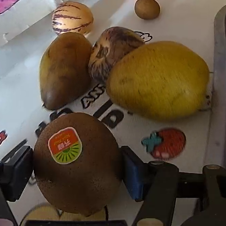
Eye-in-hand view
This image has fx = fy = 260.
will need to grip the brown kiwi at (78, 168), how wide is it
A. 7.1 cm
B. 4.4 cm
B
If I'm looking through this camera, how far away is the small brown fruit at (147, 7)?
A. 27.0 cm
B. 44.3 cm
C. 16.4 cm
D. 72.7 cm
A
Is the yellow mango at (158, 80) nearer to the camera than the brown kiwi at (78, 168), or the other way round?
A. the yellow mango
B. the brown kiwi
B
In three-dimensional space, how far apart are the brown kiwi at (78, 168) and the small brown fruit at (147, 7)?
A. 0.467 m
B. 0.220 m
B
